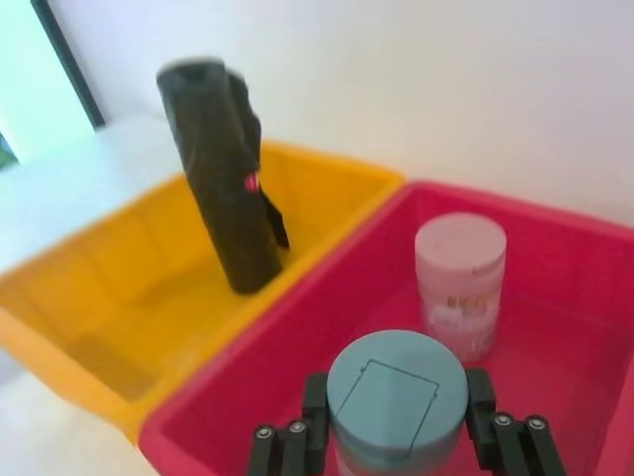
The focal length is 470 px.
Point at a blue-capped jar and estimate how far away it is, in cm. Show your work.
Pixel: (391, 406)
Opposite edges: (389, 329), (407, 475)
Apparent span = √((407 − 389)² + (475 − 329)²) = 147 px
True span ≈ 5.0 cm
Depth = focal length × true span / apparent span = 470 × 5.0 / 147 = 16.0 cm
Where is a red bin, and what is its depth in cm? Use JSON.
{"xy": [591, 358], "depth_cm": 28.8}
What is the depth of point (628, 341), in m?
0.294
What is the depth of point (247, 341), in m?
0.236
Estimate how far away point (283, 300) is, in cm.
25.6
